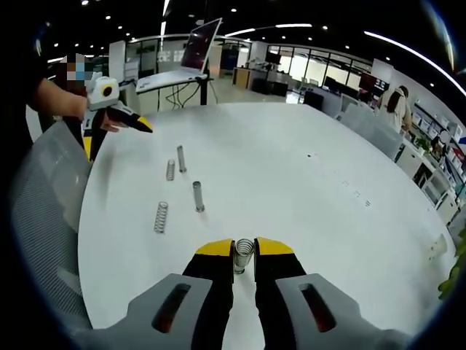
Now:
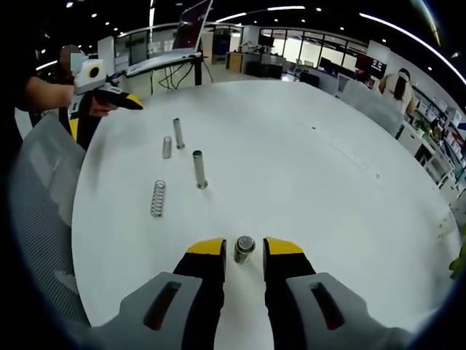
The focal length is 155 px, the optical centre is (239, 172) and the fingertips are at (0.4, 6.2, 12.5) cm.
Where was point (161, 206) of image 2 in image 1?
[163, 224]
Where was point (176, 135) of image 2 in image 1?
[179, 160]
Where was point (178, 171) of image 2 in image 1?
[179, 193]
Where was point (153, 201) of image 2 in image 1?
[156, 219]
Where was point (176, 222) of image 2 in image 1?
[176, 238]
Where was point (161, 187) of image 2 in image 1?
[164, 208]
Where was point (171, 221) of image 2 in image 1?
[172, 237]
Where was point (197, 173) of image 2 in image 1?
[196, 199]
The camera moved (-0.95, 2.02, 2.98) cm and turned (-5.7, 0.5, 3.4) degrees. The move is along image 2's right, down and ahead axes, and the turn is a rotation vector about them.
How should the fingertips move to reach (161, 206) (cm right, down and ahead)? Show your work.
Match in image 1: (163, 224)
Lens distortion: too large to triangulate
Estimated depth ≈ 18.1 cm
Right of the camera ≈ -10.2 cm
Down from the camera ≈ 4.5 cm
Offset = (right, down, depth) − fingertips = (-10.2, 4.5, 18.1) − (0.4, 6.2, 12.5) = (-10.6, -1.7, 5.6) cm
Between the fingers? no
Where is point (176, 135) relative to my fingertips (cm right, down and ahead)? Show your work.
Match in image 1: (179, 160)
Lens distortion: too large to triangulate
Estimated depth ≈ 25.1 cm
Right of the camera ≈ -11.0 cm
Down from the camera ≈ -6.5 cm
Offset = (right, down, depth) − fingertips = (-11.0, -6.5, 25.1) − (0.4, 6.2, 12.5) = (-11.4, -12.7, 12.6) cm
Between the fingers? no
